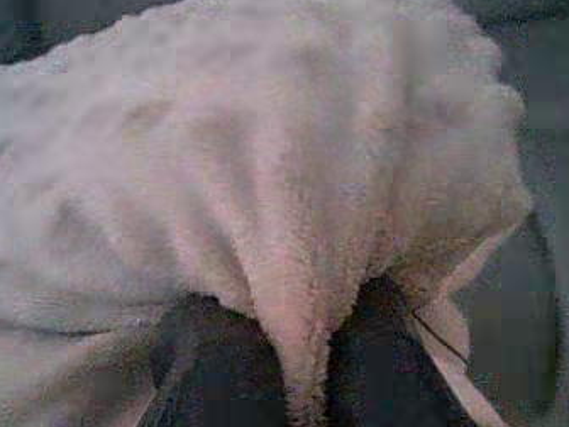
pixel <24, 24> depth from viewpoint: 98.0 centimetres
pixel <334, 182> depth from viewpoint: 8.5 centimetres
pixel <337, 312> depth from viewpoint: 7.7 centimetres
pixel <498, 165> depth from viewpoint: 10.8 centimetres
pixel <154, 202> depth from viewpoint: 9.2 centimetres
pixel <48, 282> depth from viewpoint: 10.3 centimetres
